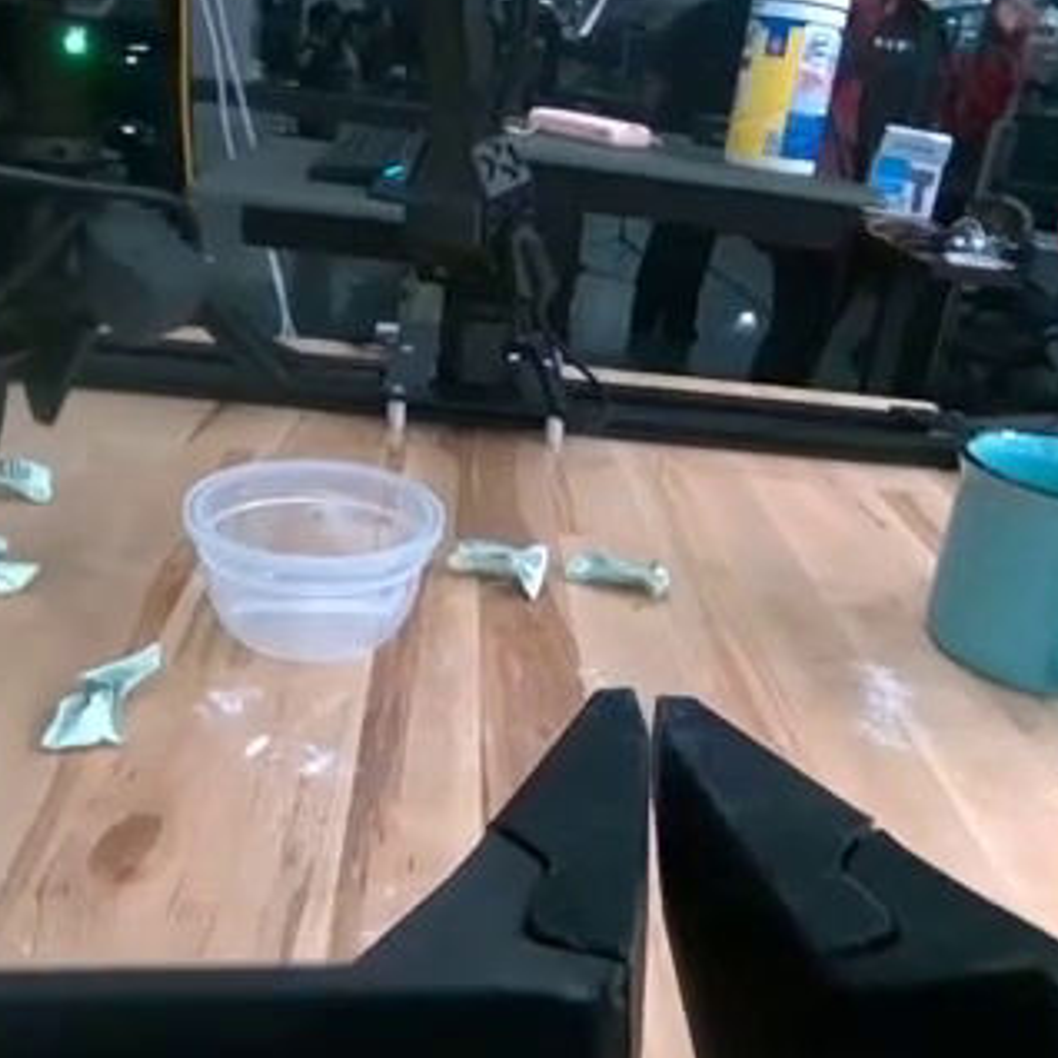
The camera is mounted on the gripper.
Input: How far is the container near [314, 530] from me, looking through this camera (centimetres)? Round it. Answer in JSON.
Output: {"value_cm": 51}
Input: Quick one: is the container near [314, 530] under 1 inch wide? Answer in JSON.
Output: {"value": false}
